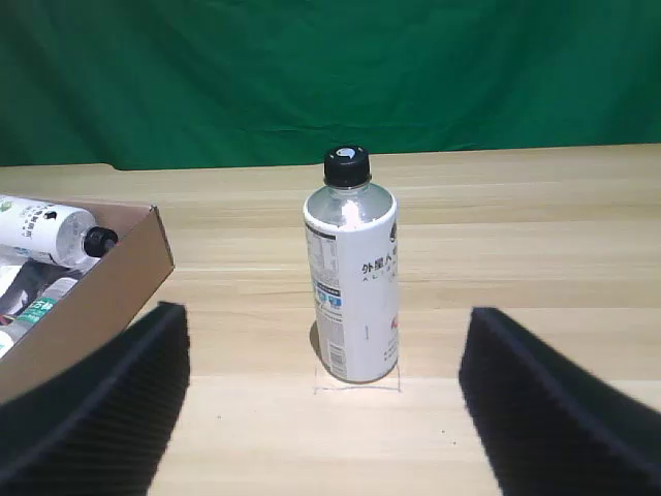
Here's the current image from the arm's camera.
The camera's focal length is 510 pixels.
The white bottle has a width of 6.2 centimeters.
